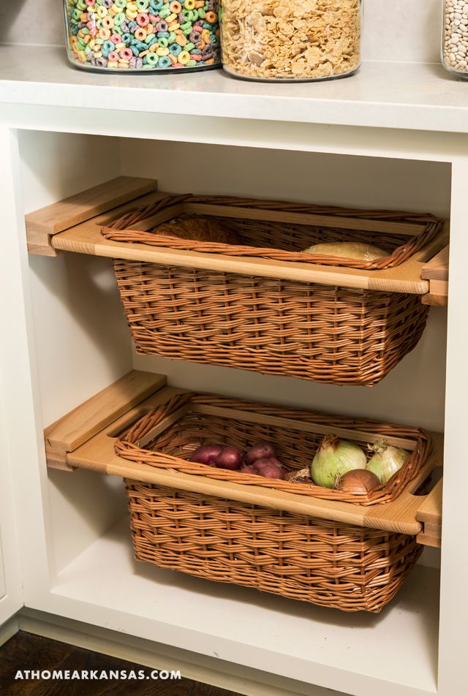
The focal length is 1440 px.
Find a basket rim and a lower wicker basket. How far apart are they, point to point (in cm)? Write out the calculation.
Basket rim: pixel (270, 208), depth ≈ 183.5 cm
Lower wicker basket: pixel (260, 526), depth ≈ 173.0 cm
Difference across the image ≈ 39.3 cm
Depth difference = 183.5 − 173.0 = 10.5 cm
Straight-line distance = √(difference across the image² + depth difference²) = √(39.3² + 10.5²) = 40.7 cm
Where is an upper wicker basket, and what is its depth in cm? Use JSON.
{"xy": [271, 294], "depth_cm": 163.4}
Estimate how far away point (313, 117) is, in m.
1.519
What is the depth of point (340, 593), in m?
1.718
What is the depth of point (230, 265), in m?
1.623
